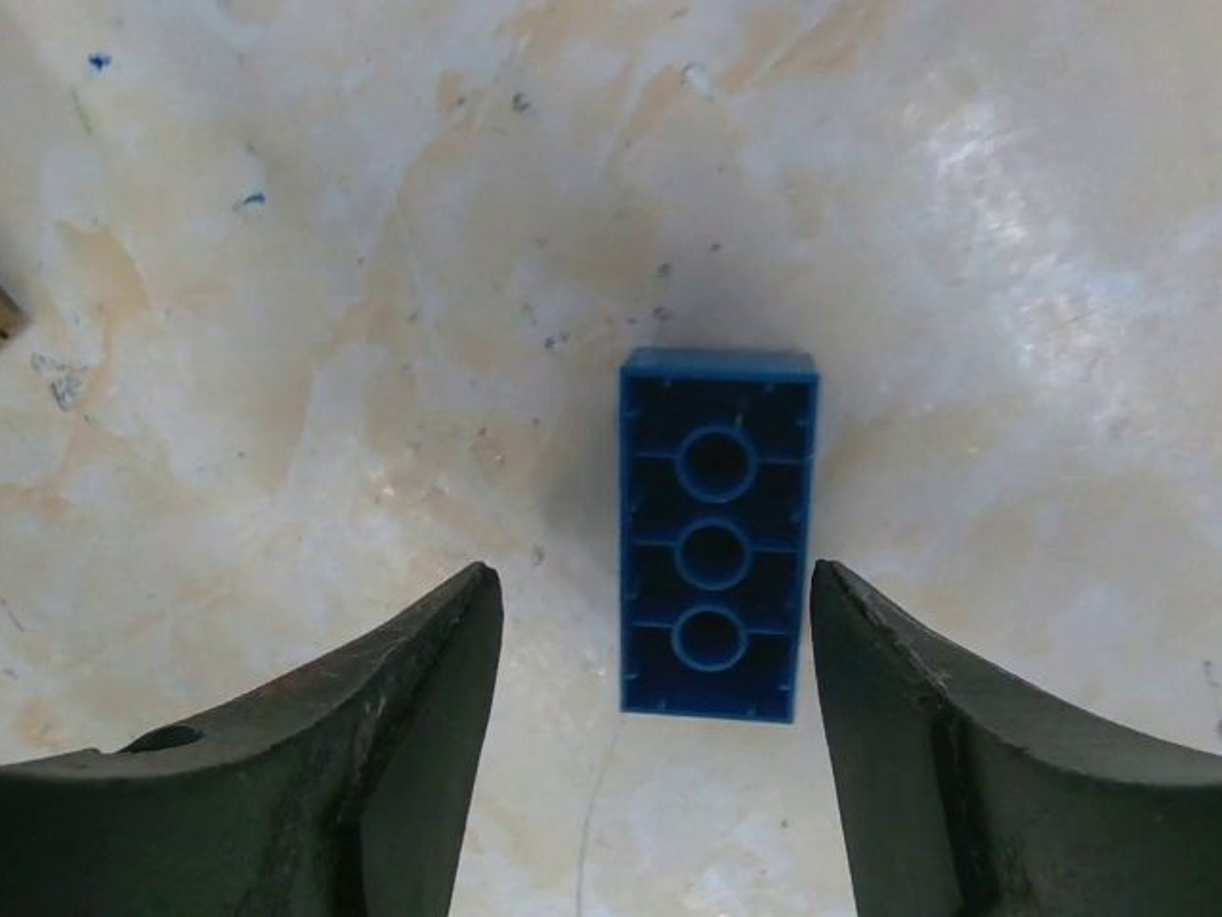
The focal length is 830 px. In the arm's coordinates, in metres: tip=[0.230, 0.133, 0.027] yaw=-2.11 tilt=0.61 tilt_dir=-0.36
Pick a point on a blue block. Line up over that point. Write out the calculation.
Blue block: pixel (720, 405)
Where the gripper would land: (656, 578)
Error right in the image ≈ 0.012 m
Error up in the image ≈ 0.033 m
Image right, in the arm's axes = (cos(yaw), sin(yaw)) = (cos(-2.11), sin(-2.11)) = (-0.513, -0.858)
Image up, in the arm's axes = (-sin(yaw), cos(yaw)) = (0.858, -0.513)
Move = error right · image right + error up · image up = 0.012 · (-0.513, -0.858) + 0.033 · (0.858, -0.513) = (0.022, -0.027) m
Goal = tip + move = (0.230, 0.133) + (0.022, -0.027) = (0.252, 0.106) m
Distance to move = √(0.022² + (-0.027)²) = 0.035 m
Lined up already (within 0.02 m)? 0.035 ≥ 0.02, so no
